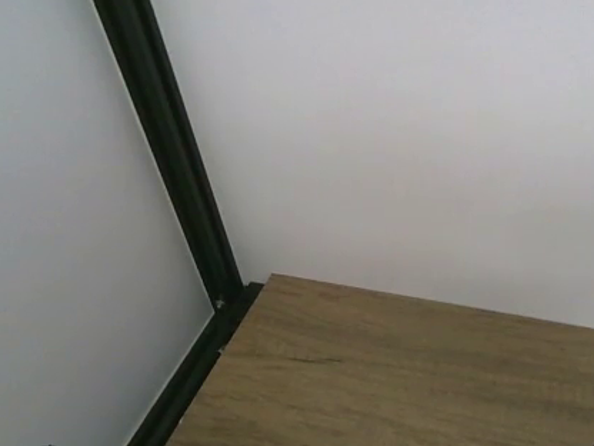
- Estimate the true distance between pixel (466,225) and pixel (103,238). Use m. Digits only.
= 0.297
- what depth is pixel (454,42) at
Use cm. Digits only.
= 36.6
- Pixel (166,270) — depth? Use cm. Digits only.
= 54.4
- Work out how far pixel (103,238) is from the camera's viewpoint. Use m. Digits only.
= 0.464
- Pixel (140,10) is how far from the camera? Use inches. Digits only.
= 17.2
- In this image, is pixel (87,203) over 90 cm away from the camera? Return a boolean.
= False
